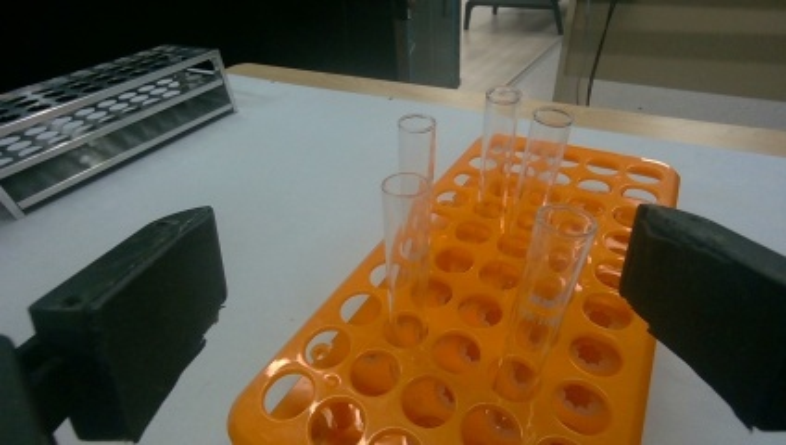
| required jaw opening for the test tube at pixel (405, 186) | 1.4 cm |
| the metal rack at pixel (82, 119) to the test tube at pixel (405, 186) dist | 39.0 cm |
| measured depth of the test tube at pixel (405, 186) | 12.8 cm |
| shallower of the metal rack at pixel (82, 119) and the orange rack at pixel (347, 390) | the orange rack |
